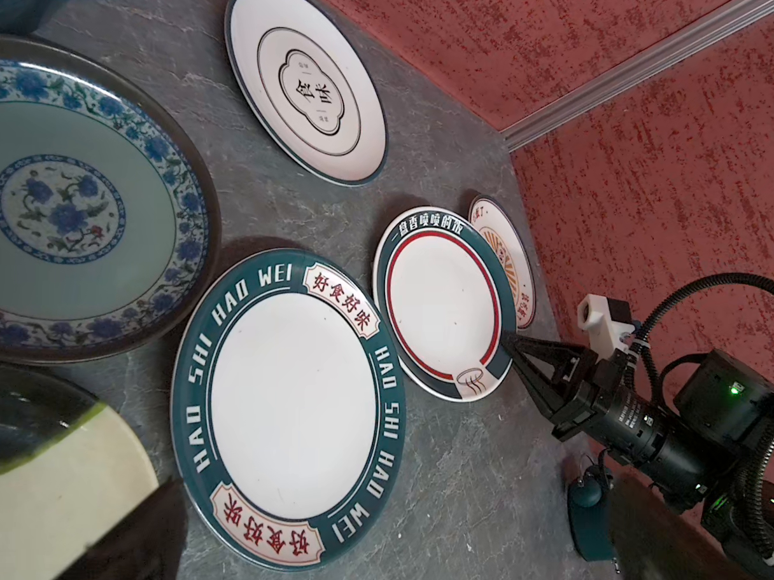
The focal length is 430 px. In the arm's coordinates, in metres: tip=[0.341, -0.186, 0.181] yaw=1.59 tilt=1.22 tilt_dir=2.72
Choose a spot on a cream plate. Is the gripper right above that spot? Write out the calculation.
Cream plate: at (307, 86)
Going straight down, the gripper lands at: (101, 524)
Offset right in the image ≈ 0.064 m
Offset up in the image ≈ 0.320 m
Image right, in the arm's axes = (cos(yaw), sin(yaw)) = (cos(1.59), sin(1.59)) = (-0.019, 1.000)
Image up, in the arm's axes = (-sin(yaw), cos(yaw)) = (-1.000, -0.019)
Move = offset right × image right + offset up × image up = 0.064 × (-0.019, 1.000) + 0.320 × (-1.000, -0.019) = (-0.321, 0.058) m
Goal = tip + move = (0.341, -0.186) + (-0.321, 0.058) = (0.020, -0.128) m
Distance to move = √((-0.321)² + 0.058²) = 0.326 m
Lined up (within 0.02 m)? 0.326 ≥ 0.02, so no
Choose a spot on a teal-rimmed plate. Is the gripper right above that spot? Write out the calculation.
Teal-rimmed plate: at (289, 398)
Going straight down, the gripper lands at: (101, 524)
Offset right in the image ≈ 0.090 m
Offset up in the image ≈ 0.067 m
Image right, in the arm's axes = (cos(yaw), sin(yaw)) = (cos(1.59), sin(1.59)) = (-0.019, 1.000)
Image up, in the arm's axes = (-sin(yaw), cos(yaw)) = (-1.000, -0.019)
Move = offset right × image right + offset up × image up = 0.090 × (-0.019, 1.000) + 0.067 × (-1.000, -0.019) = (-0.069, 0.089) m
Goal = tip + move = (0.341, -0.186) + (-0.069, 0.089) = (0.272, -0.097) m
Distance to move = √((-0.069)² + 0.089²) = 0.113 m
Lined up (within 0.02 m)? 0.113 ≥ 0.02, so no
